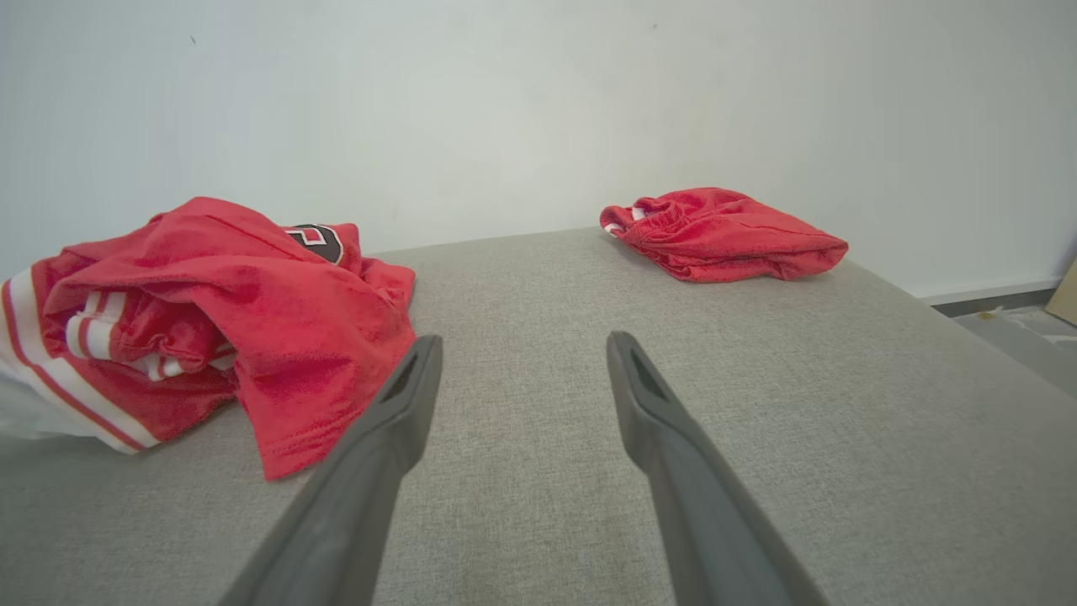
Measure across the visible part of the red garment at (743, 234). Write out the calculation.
True size ≈ 18.1 cm
Edge pixels: (612, 234), (827, 234)
Size in the image = 827 − 612 = 215 px
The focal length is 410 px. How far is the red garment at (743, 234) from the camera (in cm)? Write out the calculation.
Distance = focal length × true size ÷ size in the image = 410 × 18.1 ÷ 215 = 34.5 cm
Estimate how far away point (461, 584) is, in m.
0.16
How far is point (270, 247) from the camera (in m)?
0.23
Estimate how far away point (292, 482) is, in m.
0.20
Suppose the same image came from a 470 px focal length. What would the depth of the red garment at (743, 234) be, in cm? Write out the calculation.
Distance = focal length × true size ÷ size in the image = 470 × 18.1 ÷ 215 = 39.6 cm
